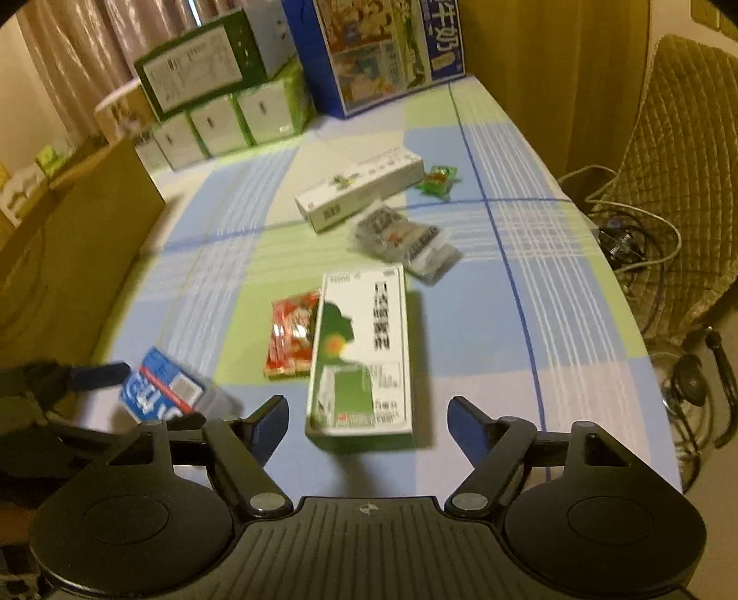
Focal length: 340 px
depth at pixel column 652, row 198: 51.6 cm
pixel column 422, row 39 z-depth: 42.3 cm
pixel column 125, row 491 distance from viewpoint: 5.0 cm
